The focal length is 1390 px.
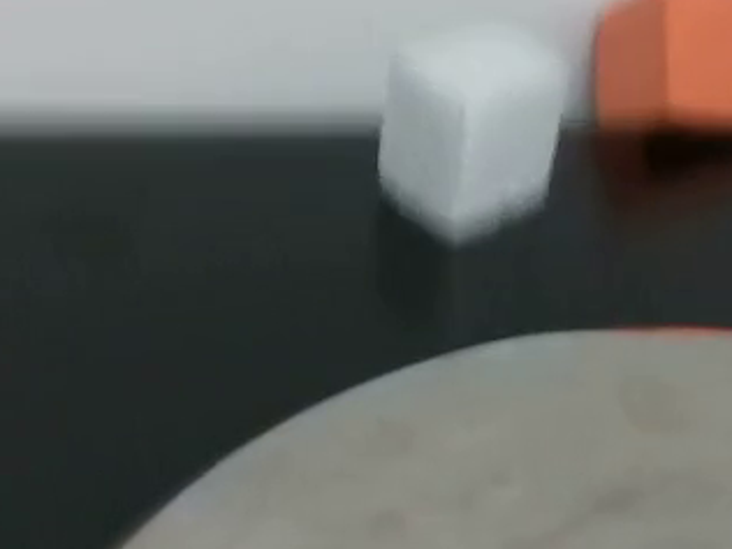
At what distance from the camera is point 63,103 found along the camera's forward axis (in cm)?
55.9

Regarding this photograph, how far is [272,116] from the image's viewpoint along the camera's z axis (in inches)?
22.85

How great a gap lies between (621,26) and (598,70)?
2.3cm

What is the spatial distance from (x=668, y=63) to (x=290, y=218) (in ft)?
0.59

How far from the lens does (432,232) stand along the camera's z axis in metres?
0.52

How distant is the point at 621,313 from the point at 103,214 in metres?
0.18

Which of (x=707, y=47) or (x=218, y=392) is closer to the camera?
(x=218, y=392)

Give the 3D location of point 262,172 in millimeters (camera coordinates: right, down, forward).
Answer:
(-39, -38, 539)

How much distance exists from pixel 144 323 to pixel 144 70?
0.470ft

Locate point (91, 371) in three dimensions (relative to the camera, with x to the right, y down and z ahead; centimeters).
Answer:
(-8.2, 3.0, 42.7)

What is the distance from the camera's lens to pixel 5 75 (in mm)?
548

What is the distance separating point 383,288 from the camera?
0.48m

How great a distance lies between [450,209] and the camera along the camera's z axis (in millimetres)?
515

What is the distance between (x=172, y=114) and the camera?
0.57 metres

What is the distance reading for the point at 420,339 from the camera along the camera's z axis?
0.46 metres

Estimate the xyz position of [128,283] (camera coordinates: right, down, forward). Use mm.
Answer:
(-78, 3, 468)

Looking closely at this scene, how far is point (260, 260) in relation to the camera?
0.49 m

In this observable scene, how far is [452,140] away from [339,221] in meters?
0.05

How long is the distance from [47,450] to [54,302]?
0.07m

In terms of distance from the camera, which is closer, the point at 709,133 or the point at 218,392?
the point at 218,392
